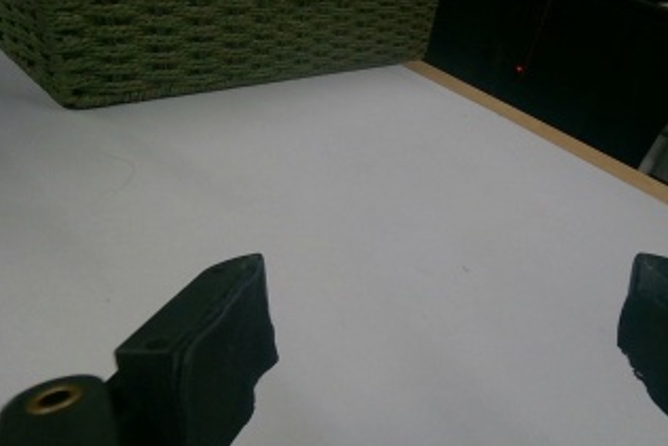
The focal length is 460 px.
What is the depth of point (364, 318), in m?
0.214
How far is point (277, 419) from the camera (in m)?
0.167
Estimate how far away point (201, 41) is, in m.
0.332
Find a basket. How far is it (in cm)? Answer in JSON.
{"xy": [199, 43], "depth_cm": 33.2}
